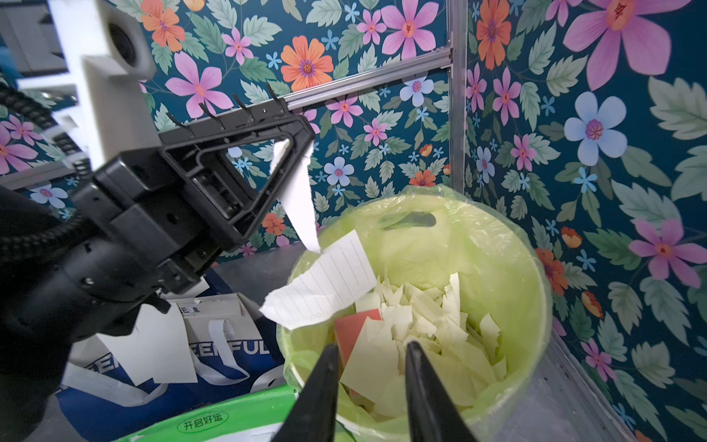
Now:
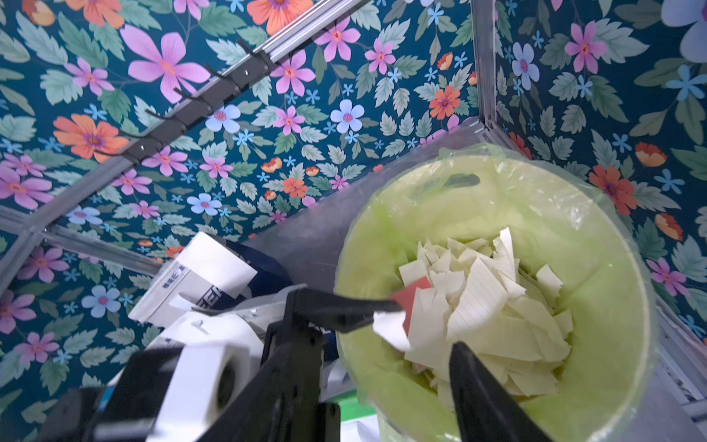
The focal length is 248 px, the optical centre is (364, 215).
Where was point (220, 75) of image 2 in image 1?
[243, 106]
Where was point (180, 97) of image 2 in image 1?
[201, 114]
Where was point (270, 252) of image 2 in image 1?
[228, 281]
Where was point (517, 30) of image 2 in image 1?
[480, 137]
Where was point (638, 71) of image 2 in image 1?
[556, 170]
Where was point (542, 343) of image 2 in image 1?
[478, 388]
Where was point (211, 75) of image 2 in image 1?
[234, 106]
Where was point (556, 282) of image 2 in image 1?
[494, 329]
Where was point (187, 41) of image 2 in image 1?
[225, 76]
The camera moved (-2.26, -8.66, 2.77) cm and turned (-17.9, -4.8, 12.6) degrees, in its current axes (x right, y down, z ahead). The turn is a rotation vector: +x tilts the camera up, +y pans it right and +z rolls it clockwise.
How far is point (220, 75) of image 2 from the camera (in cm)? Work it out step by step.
Same point in image 1: (243, 106)
Lens distortion: small, but non-square pixels can throw off triangulation
Depth ≈ 49.5 cm
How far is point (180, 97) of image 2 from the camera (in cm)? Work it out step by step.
Same point in image 1: (201, 114)
Lens distortion: small, but non-square pixels can throw off triangulation
Depth ≈ 51.8 cm
